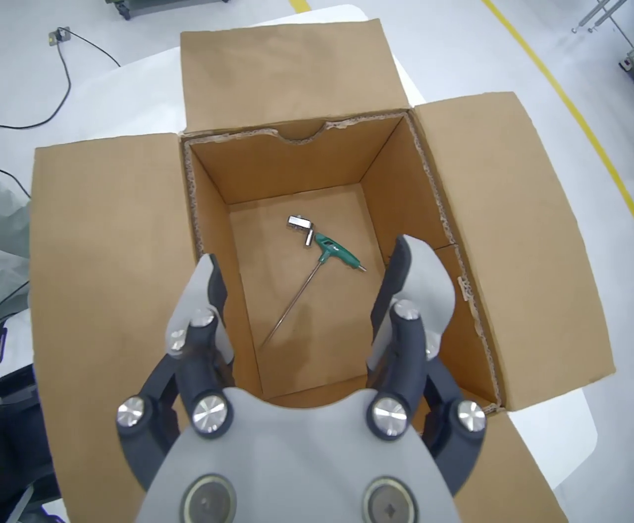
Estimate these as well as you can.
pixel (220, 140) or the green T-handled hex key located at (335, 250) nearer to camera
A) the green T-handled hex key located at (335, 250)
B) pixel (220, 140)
B)

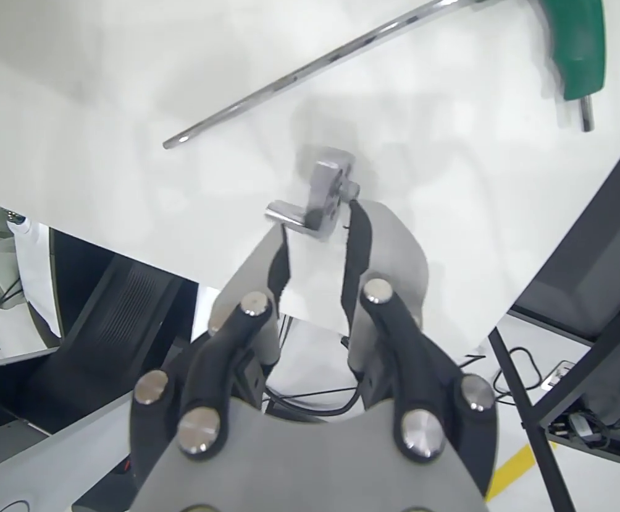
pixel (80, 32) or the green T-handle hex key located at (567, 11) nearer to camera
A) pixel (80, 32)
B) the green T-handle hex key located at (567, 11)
B)

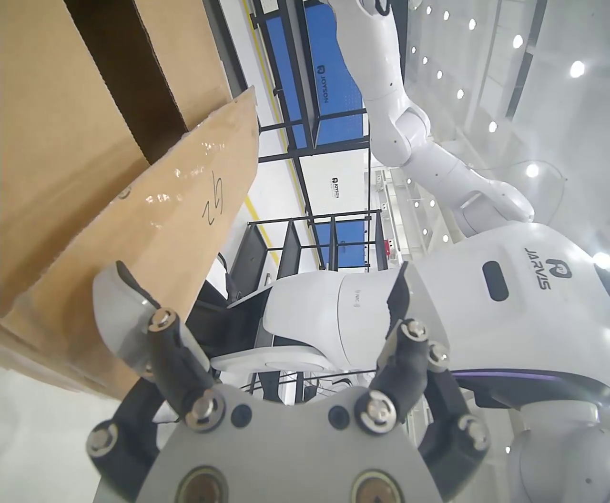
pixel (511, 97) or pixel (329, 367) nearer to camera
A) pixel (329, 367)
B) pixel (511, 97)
A)

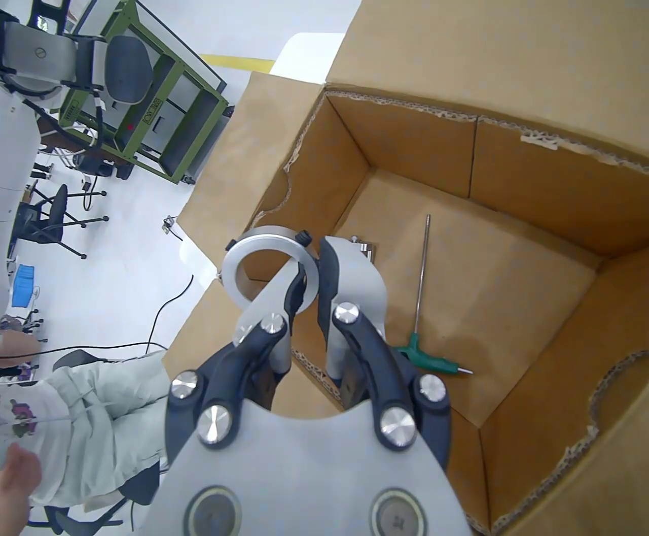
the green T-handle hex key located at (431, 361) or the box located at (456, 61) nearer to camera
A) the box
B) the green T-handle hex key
A)

